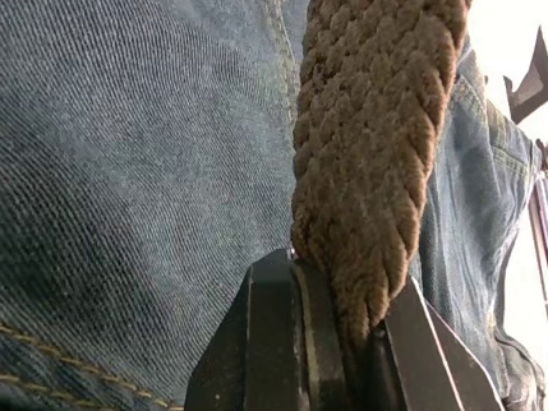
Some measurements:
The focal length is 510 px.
Question: Give the depth of the spot at 4,147 relative to the camera.
Answer: 3.5 inches.

Question: Which is the closer of the two, the spot at 64,197 or the spot at 224,245?
Answer: The spot at 64,197.

Question: I need the depth offset of the spot at 238,180 relative to the spot at 452,44, please.
Answer: 3.2 inches.

Question: Tell me by how much the spot at 219,106 is farther from the camera than the spot at 252,294.
Answer: 3.0 inches.

